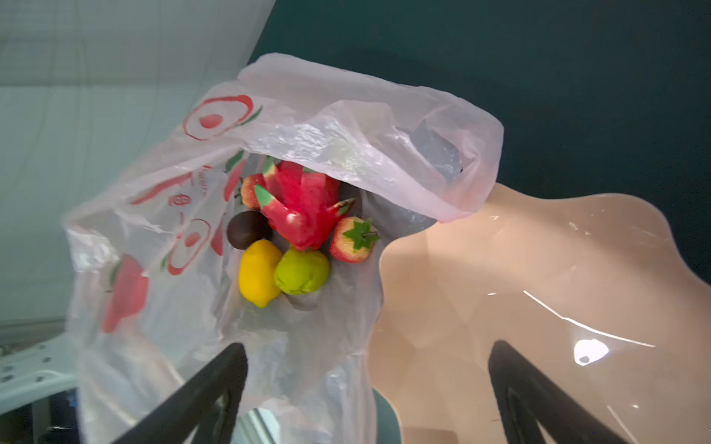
1. Would moving the dark round fruit located at (x=246, y=228) left or right bring it to the horizontal centre of the image?
1. left
2. right
2.
2. Is the green fruit located at (x=302, y=271) located at a straight-line distance of at most 10 cm from the gripper's fingertips?
1. No
2. Yes
1.
3. If I nudge the gripper to the left, will it move toward the lemon?
1. Yes
2. No
1.
4. keeping the gripper still, which horizontal direction in the frame should the dragon fruit located at (x=304, y=207) go to line up with it?
1. right
2. left
1.
